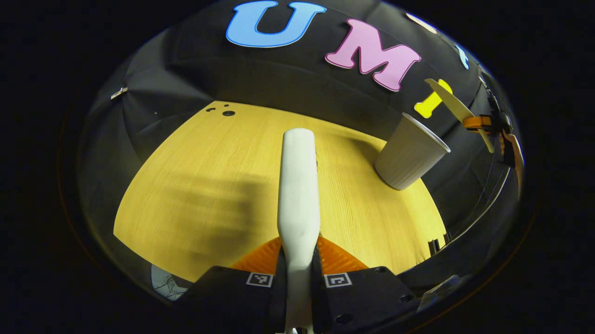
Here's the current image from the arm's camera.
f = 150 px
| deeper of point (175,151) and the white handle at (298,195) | Point (175,151) |
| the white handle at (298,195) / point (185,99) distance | 73.8 centimetres |
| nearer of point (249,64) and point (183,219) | Point (183,219) |
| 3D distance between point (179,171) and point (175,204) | 10.2 centimetres |
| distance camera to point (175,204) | 22.0 centimetres |
